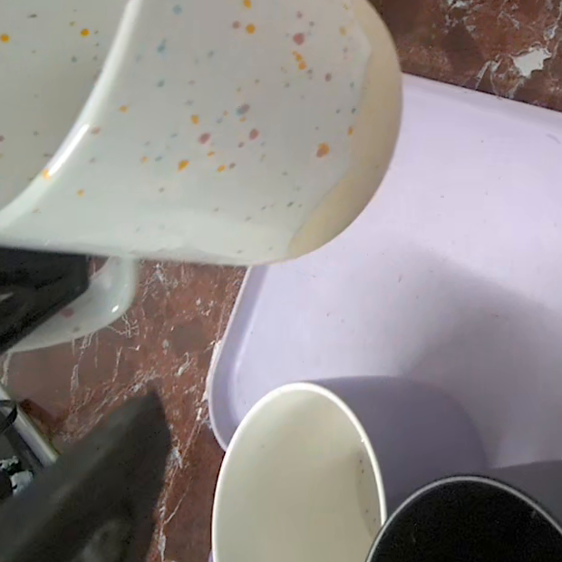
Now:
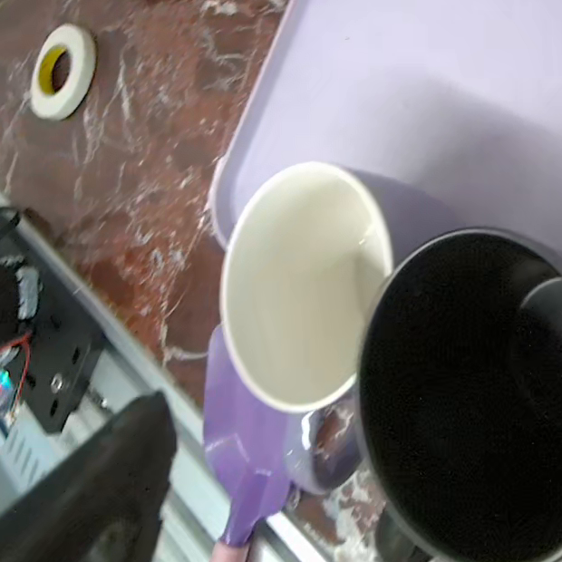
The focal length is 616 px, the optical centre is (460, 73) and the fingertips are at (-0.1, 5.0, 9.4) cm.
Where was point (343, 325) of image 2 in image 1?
[347, 532]
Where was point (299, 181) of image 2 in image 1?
[288, 402]
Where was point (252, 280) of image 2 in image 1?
[242, 518]
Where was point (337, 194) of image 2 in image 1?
[327, 414]
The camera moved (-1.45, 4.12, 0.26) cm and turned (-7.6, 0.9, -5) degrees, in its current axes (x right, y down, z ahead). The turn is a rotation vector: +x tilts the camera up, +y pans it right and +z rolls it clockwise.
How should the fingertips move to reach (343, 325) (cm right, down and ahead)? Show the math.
Same point in image 1: (347, 532)
Lens distortion: small, but non-square pixels can throw off triangulation
Depth ≈ 30.4 cm
Right of the camera ≈ -5.8 cm
Down from the camera ≈ 11.6 cm
From the fingertips = (right, down, depth) - fingertips = (-5.8, 11.6, 30.4) - (-0.1, 5.0, 9.4) = (-5.7, 6.6, 21.0) cm
Between the fingers? no
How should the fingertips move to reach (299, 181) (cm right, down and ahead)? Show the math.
Same point in image 1: (288, 402)
Lens distortion: small, but non-square pixels can throw off triangulation
Depth ≈ 26.2 cm
Right of the camera ≈ -6.8 cm
Down from the camera ≈ 4.3 cm
From the fingertips = (right, down, depth) - fingertips = (-6.8, 4.3, 26.2) - (-0.1, 5.0, 9.4) = (-6.7, -0.7, 16.8) cm
Between the fingers? no
